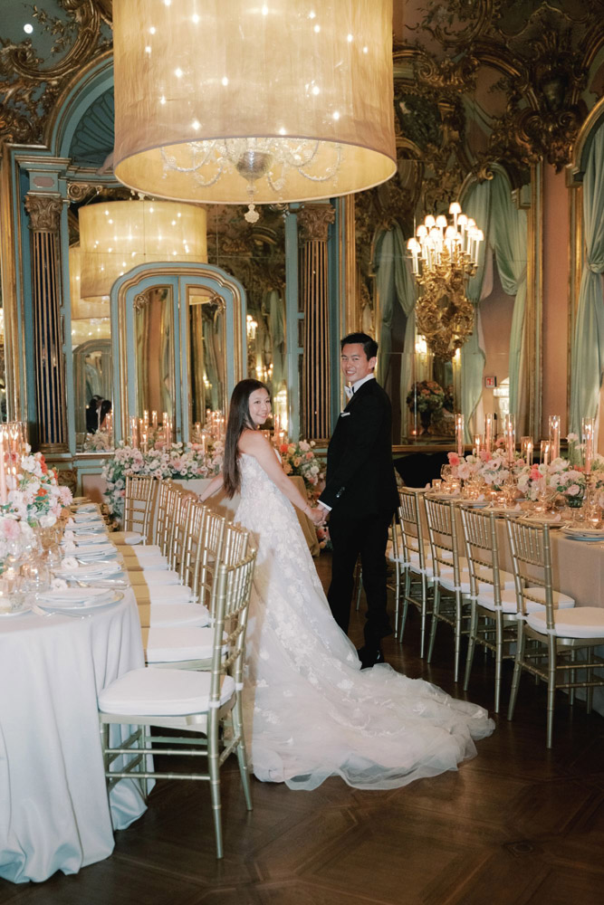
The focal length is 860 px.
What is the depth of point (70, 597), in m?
3.135
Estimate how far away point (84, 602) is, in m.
3.082
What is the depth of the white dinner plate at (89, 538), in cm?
503.7
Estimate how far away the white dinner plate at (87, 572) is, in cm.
361.3
